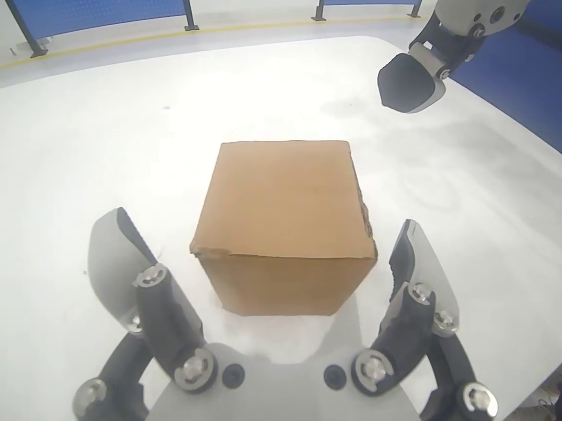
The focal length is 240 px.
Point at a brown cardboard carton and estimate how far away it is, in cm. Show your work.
Position in the image: (282, 241)
Edges: (196, 228), (370, 227)
Span in the image = sqrt((370 - 196)^2 + (228 - 227)^2) = 174 px
Physical span: about 7.9 cm
Distance from the camera = focal length * physical span / span in the image = 240 * 7.9 / 174 = 10.9 cm
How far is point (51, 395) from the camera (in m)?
0.127
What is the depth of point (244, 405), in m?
0.053
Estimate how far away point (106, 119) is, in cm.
29.9
